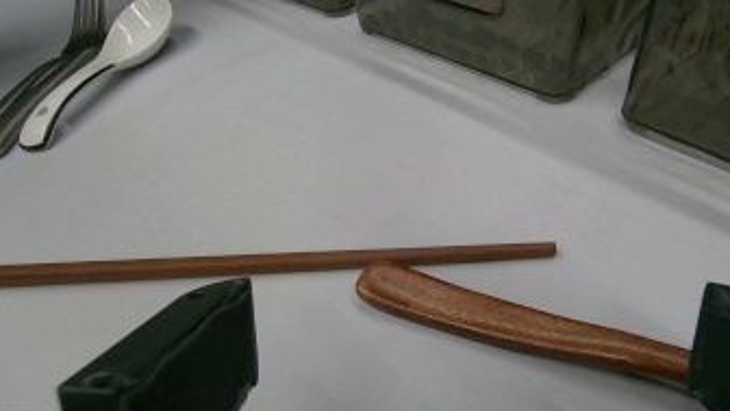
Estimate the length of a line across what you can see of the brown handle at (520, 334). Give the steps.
Real size ≈ 1.2 cm
Endpoints: (516, 349), (528, 309)
Apparent size = sqrt((528 - 516)^2 + (349 - 309)^2) = 42 px
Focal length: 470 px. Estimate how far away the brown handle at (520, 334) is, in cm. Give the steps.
Depth = focal length * real size / apparent size = 470 * 1.2 / 42 = 13.4 cm
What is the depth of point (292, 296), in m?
0.160
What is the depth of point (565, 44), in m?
0.199
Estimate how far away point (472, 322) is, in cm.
14.0
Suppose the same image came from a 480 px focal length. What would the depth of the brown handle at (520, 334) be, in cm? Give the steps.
Depth = focal length * real size / apparent size = 480 * 1.2 / 42 = 13.7 cm
